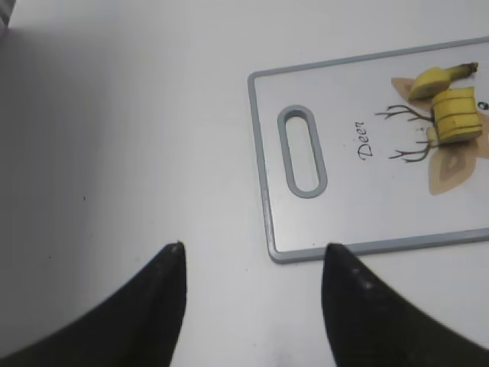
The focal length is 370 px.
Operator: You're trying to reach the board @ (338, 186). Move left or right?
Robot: right
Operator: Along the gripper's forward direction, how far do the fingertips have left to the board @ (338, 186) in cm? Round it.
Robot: 24
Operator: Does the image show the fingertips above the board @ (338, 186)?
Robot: no
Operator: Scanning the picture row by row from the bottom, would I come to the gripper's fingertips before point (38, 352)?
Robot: no
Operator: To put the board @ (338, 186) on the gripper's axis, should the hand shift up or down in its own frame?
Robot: down
